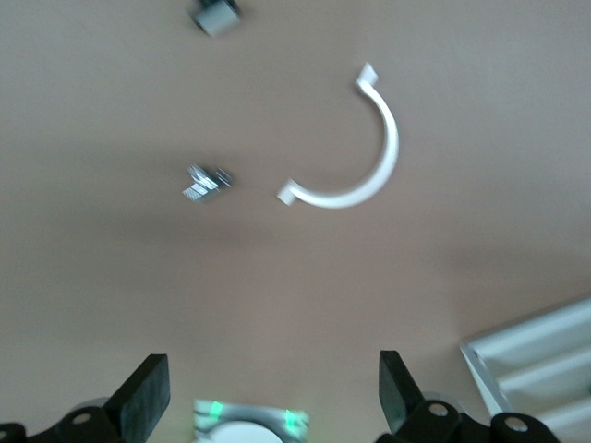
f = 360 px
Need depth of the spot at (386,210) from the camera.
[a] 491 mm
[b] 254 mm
[a]
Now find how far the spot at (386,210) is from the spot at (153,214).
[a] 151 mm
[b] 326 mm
[b]
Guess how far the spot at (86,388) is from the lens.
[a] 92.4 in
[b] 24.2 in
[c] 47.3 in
[b]
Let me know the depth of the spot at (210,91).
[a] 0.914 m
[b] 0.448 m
[b]
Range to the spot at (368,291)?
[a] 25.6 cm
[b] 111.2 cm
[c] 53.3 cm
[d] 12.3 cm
[c]
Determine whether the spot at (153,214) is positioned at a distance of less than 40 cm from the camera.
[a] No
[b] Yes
[a]
